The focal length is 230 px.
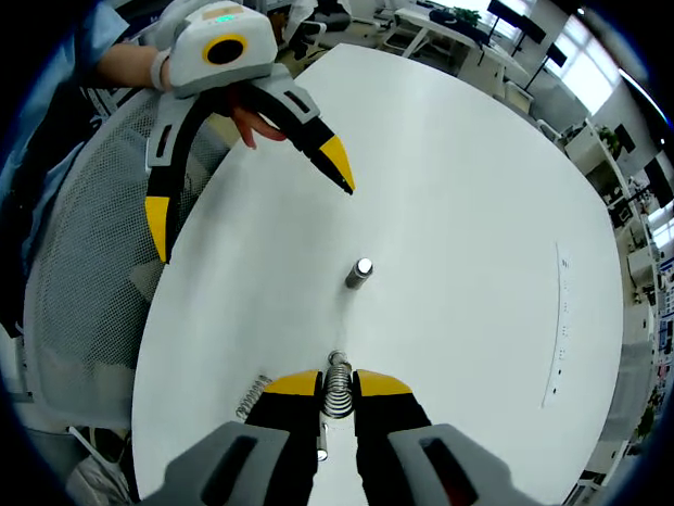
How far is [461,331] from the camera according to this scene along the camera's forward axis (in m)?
0.221

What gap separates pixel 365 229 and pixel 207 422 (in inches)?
11.13

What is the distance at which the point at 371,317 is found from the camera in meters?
0.221

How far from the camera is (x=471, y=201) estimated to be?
282 mm

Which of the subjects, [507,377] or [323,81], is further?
[323,81]

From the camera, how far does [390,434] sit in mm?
51

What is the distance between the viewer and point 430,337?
8.56 inches

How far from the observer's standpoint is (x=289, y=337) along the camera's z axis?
208 millimetres

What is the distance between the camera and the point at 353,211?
0.847 feet

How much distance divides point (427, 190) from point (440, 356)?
0.206 meters

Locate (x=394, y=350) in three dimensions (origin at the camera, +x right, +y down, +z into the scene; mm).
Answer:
(58, 98, 211)

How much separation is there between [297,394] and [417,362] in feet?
0.572

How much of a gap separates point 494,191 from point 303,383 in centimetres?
37.4

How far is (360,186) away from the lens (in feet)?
0.887

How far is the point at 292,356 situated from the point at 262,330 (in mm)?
39

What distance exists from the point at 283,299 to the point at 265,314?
24 millimetres

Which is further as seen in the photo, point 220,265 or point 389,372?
point 220,265

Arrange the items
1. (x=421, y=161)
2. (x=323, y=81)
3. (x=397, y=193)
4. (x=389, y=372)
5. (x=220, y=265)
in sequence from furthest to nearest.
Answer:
1. (x=323, y=81)
2. (x=421, y=161)
3. (x=397, y=193)
4. (x=220, y=265)
5. (x=389, y=372)

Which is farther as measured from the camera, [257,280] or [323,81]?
[323,81]

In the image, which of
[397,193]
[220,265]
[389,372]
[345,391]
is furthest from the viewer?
[397,193]

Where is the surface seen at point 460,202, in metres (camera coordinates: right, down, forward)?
(0.171, -0.072, 0.278)

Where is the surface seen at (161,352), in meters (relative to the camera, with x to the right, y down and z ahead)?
(-0.201, 0.110, 0.185)

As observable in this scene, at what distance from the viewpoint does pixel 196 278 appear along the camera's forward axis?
21.8 centimetres
